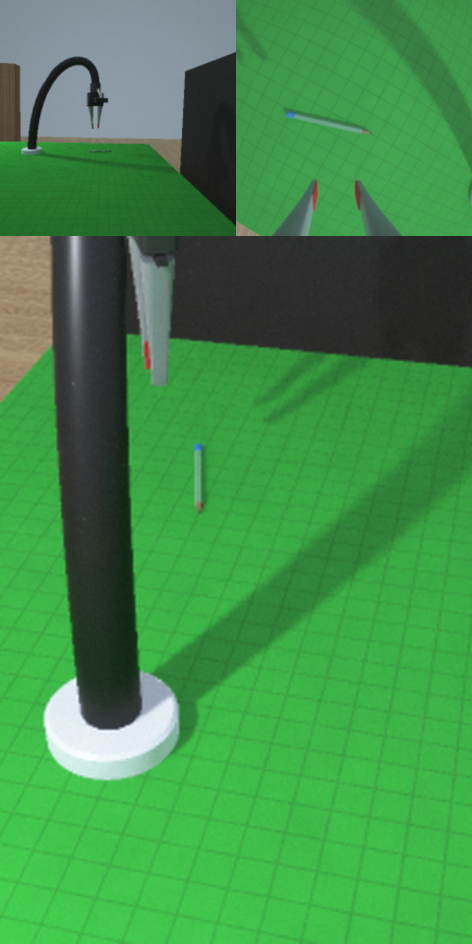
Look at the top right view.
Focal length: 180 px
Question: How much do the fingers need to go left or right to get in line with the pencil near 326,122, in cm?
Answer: left 1.2 centimeters

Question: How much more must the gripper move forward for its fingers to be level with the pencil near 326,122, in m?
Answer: 0.110 meters

